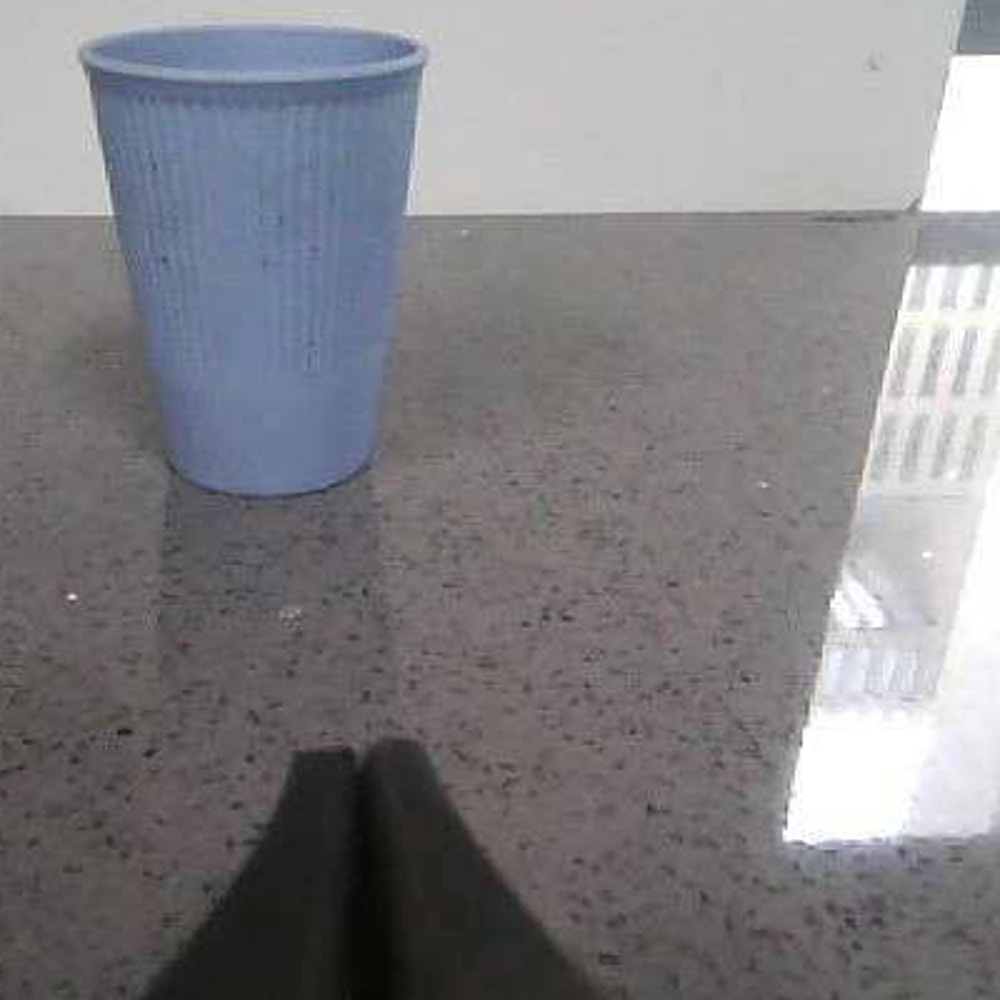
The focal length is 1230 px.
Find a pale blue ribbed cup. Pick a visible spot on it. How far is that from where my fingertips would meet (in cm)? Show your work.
Where the fingertips would meet: at (386, 838), depth ≈ 11.7 cm
Pale blue ribbed cup: at (251, 256), depth ≈ 28.1 cm
Ahead = object depth - fingertip depth = 28.1 - 11.7 = 16.4 cm
Right of the fingertips ≈ -2.7 cm
Down from the fingertips ≈ -8.8 cm
Distance = √(ahead² + right² + down²) = √(16.4² + (-2.7)² + (-8.8)²) = 18.8 cm
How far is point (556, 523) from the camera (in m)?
0.313
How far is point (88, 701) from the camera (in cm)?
24.5
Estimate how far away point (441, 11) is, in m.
0.534
